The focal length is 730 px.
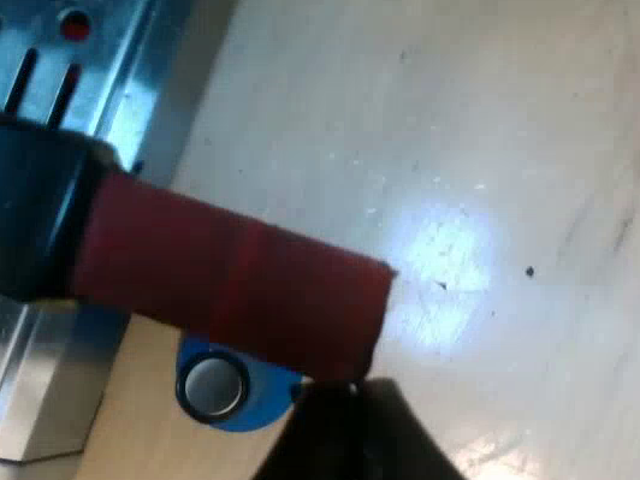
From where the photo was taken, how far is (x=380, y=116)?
31.0 cm

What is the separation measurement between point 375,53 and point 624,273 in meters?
0.139

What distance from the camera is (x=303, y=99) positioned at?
31.1cm

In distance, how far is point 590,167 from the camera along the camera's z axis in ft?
1.003

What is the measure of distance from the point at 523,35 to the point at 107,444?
9.57 inches

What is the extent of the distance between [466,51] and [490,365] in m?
0.133

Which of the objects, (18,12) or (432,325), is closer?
(18,12)

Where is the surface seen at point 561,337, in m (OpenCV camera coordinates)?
(0.100, 0.040, 0.300)

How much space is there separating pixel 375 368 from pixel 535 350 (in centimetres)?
6.7

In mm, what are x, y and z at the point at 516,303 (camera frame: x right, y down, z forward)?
(82, 27, 302)

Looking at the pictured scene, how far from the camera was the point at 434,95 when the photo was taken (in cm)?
31.0

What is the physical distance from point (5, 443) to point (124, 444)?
0.228 ft

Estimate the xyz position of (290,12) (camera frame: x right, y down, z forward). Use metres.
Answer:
(-0.012, -0.096, 0.315)

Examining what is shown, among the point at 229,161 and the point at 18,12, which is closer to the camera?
the point at 18,12

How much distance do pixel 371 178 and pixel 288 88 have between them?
0.052 m

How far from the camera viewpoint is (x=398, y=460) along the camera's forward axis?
0.304ft

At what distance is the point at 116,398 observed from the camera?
0.300 meters

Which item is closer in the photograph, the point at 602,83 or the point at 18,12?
the point at 18,12

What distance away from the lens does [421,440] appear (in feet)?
0.319

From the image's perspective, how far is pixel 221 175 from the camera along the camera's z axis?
1.012 feet

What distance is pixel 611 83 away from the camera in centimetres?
30.9
